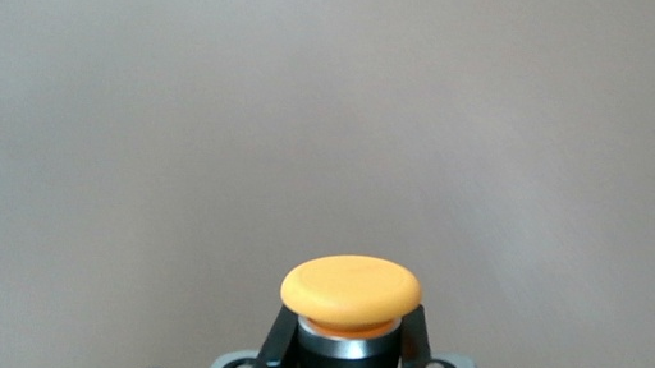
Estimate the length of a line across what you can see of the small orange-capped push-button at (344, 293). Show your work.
True size: about 3.7 cm
Opposite edges: (280, 293), (421, 293)
Apparent size = 421 - 280 = 141 px
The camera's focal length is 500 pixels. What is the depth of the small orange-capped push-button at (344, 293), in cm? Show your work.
Depth = focal length * true size / apparent size = 500 * 3.7 / 141 = 13.1 cm
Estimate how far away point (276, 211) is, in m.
0.346
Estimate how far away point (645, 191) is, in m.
0.272
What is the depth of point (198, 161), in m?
0.394
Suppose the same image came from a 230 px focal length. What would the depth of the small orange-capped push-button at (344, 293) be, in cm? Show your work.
Depth = focal length * true size / apparent size = 230 * 3.7 / 141 = 6.0 cm
